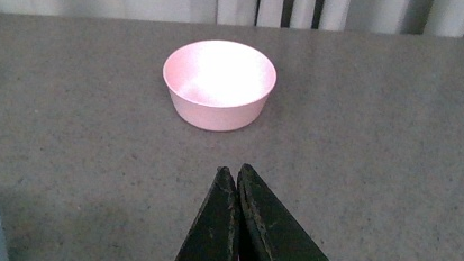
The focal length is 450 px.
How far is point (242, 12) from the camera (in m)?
0.637
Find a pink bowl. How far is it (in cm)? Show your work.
Position in the image: (218, 80)
Edge pixels: (167, 86), (273, 86)
Apparent size = 273 − 167 = 106 px
True size ≈ 11.3 cm
Depth = focal length × true size / apparent size = 450 × 11.3 / 106 = 48.0 cm
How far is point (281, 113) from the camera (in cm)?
49.1
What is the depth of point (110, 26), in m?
0.641
